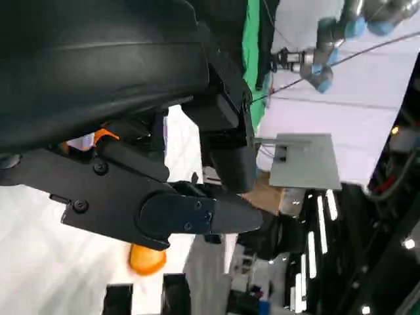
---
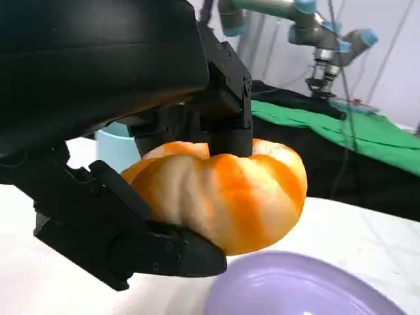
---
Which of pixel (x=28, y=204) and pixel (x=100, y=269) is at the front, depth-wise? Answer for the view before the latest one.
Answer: Pixel (x=28, y=204)
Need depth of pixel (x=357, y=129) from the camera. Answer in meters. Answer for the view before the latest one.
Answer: 1.93 m
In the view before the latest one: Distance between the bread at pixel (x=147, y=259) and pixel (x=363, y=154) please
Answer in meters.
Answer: 2.07 m
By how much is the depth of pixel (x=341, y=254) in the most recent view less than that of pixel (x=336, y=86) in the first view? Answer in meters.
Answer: 1.46 m
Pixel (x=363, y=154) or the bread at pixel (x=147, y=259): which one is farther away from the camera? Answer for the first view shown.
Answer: Pixel (x=363, y=154)
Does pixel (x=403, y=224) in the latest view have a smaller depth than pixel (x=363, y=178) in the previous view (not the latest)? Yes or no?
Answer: Yes
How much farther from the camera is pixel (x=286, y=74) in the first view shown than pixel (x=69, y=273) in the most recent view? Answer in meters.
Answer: 1.61 m
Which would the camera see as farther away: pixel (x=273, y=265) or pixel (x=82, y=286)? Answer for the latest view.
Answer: Pixel (x=273, y=265)
